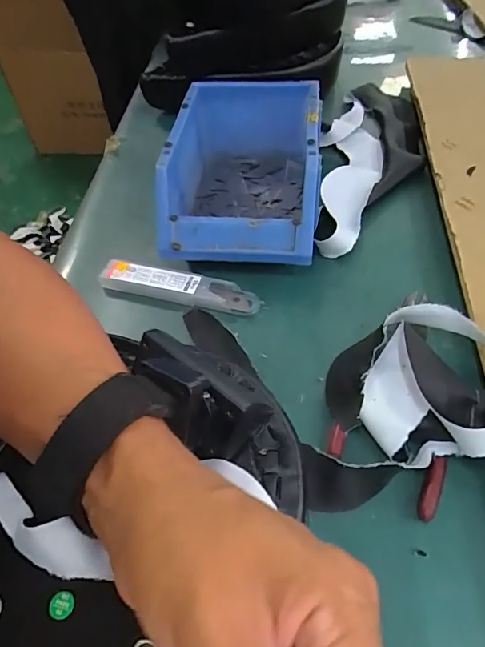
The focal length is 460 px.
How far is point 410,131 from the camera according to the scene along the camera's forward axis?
0.478 meters

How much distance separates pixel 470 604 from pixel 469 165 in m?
0.344

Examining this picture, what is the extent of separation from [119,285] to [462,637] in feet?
1.010

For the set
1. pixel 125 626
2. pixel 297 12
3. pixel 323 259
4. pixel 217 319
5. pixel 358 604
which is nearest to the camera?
pixel 358 604

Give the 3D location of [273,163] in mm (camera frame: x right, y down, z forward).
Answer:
(31, -158, 454)

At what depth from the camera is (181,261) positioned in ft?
1.178

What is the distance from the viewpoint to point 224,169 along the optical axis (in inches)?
17.95

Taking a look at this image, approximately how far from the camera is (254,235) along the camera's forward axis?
342 millimetres

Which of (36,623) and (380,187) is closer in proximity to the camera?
(36,623)

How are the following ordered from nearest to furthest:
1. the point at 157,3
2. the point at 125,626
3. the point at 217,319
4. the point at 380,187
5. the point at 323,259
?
the point at 125,626, the point at 217,319, the point at 323,259, the point at 380,187, the point at 157,3

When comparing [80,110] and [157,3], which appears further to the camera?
[80,110]

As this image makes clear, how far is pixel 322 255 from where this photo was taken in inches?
14.77

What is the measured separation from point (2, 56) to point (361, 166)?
5.658 ft

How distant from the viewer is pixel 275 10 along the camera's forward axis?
1.740 ft

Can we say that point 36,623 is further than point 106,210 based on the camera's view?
No

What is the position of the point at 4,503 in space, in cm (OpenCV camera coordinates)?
(-11.0, 8.3, 21.2)

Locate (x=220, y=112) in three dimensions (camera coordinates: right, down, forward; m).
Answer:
(-0.021, -0.200, 0.434)

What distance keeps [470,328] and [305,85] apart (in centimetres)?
26.5

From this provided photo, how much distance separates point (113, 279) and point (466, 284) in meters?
0.265

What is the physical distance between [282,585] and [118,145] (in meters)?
0.483

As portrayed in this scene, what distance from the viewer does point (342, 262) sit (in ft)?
1.229

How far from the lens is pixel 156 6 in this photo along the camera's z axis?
0.566 m

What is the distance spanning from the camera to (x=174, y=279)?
0.354m
